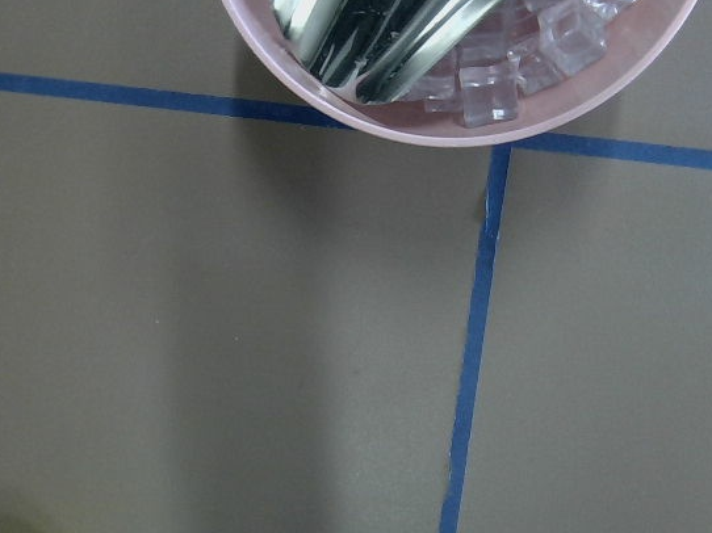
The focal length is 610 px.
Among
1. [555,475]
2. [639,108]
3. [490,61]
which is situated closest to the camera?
[490,61]

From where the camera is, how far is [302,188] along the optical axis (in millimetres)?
336

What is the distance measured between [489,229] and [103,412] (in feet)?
0.81

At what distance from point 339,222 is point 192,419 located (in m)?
0.14

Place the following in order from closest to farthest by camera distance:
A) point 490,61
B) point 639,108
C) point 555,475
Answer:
point 490,61 < point 639,108 < point 555,475

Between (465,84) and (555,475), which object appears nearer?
(465,84)

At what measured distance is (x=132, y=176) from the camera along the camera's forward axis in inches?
13.40

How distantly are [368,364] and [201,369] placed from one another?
0.315 ft

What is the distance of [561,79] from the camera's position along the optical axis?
275 mm

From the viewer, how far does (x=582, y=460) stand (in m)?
0.34

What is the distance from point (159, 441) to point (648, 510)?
0.925 ft

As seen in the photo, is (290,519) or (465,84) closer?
(465,84)

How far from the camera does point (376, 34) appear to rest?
0.862 feet

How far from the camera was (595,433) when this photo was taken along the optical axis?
0.34 meters

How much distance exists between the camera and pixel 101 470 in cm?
35.8

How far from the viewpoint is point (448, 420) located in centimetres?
34.6

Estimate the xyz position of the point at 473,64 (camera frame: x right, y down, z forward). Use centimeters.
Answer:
(5.4, -9.2, 27.7)

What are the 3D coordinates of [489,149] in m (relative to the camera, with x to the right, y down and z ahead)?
(0.072, -0.064, 0.329)

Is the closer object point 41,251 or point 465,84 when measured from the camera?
point 465,84

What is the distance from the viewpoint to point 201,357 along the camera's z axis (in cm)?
34.9

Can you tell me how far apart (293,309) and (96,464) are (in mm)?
150

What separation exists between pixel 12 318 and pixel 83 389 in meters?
0.06

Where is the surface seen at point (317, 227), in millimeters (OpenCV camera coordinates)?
(-22, -22, 338)
